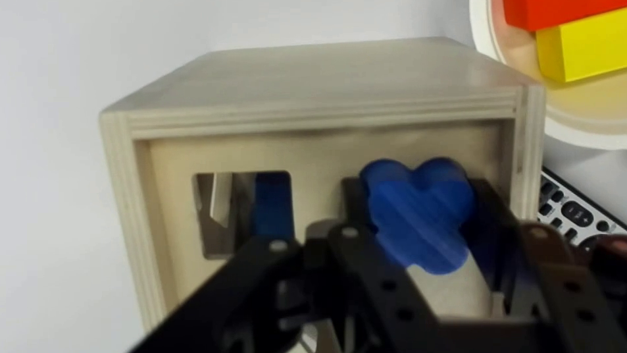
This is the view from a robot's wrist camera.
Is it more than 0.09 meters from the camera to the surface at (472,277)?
Yes
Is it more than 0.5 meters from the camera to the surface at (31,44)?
No
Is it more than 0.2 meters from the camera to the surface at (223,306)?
No
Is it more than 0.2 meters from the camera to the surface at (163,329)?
No
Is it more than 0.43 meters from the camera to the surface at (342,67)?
No
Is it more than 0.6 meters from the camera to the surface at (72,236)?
No
